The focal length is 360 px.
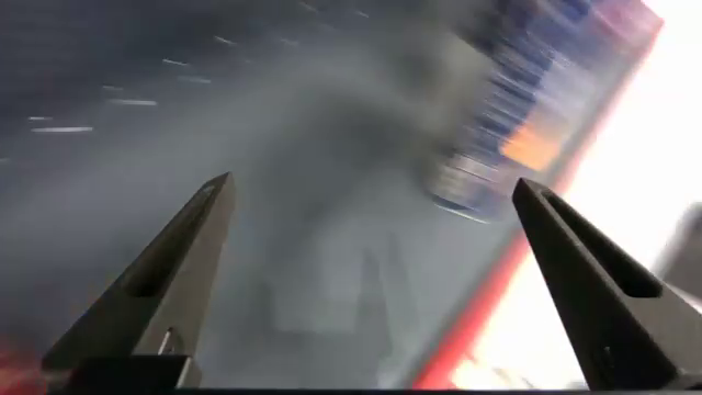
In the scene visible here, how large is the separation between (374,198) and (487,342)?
0.140m

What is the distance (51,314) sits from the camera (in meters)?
0.229

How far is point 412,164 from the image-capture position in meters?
0.337

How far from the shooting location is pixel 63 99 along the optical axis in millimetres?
259

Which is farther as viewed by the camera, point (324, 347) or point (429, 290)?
point (429, 290)

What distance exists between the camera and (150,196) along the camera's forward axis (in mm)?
287

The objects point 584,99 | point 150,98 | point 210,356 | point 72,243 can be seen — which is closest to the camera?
point 210,356

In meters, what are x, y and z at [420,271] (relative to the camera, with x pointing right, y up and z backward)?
(0.053, -0.050, -0.272)

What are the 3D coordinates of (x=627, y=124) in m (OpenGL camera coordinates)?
(0.339, 0.099, -0.437)

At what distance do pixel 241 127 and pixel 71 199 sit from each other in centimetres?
14.6

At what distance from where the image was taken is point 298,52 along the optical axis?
15.95 inches

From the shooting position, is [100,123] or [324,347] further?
[100,123]

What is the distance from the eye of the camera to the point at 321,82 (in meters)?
0.390

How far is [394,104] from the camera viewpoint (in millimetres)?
385

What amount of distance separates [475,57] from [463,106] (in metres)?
0.111

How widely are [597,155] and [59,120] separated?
1.628 feet

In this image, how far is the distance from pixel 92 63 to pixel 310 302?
0.236 meters

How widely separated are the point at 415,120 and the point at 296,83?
132 mm

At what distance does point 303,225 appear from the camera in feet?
0.939

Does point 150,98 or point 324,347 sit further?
point 150,98

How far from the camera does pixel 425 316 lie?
0.251 m

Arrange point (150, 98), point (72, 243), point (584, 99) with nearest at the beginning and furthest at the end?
point (72, 243)
point (150, 98)
point (584, 99)

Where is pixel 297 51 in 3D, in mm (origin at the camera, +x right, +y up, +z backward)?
(-59, 174, -405)
